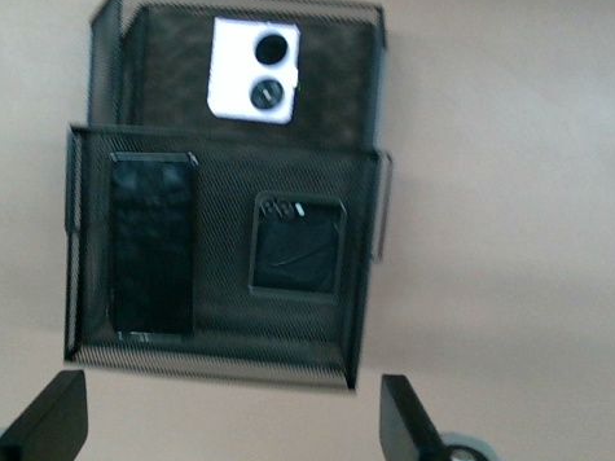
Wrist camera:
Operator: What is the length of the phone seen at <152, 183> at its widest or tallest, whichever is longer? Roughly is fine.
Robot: 16 centimetres
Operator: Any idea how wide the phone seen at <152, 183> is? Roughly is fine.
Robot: 7 centimetres
